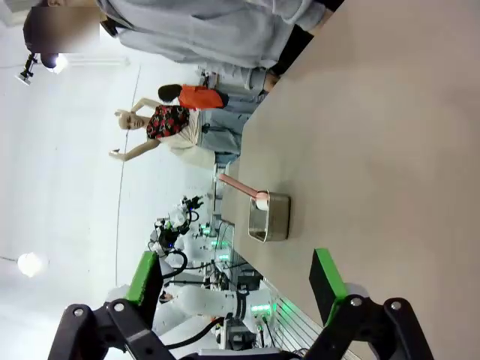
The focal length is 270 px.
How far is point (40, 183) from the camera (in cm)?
419.1
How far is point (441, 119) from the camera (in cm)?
22.5
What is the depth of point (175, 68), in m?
4.971
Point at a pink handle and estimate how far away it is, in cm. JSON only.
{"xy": [229, 180], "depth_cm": 68.8}
